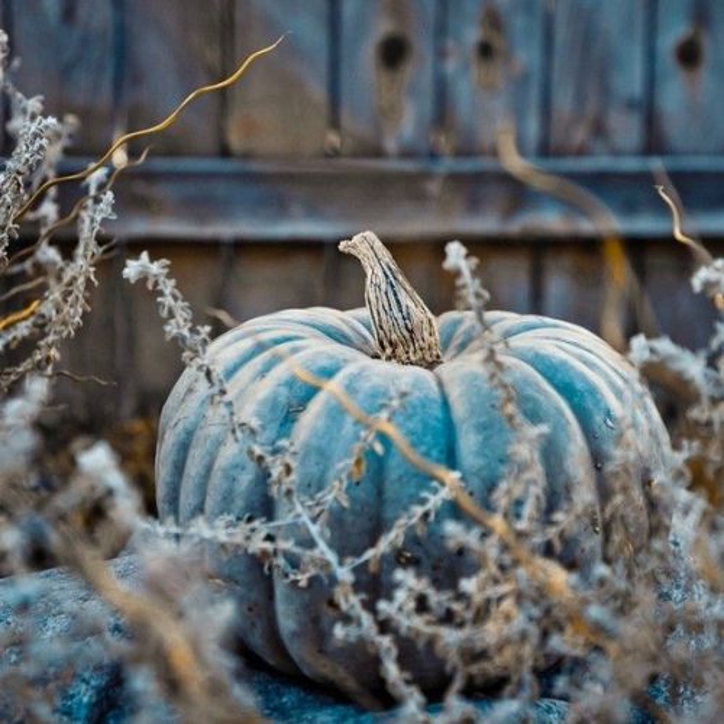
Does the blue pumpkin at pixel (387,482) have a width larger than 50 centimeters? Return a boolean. False
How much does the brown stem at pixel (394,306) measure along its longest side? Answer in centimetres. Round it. 9
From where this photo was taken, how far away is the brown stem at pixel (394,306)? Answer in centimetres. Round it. 116
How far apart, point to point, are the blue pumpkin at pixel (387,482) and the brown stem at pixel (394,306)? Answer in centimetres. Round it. 13
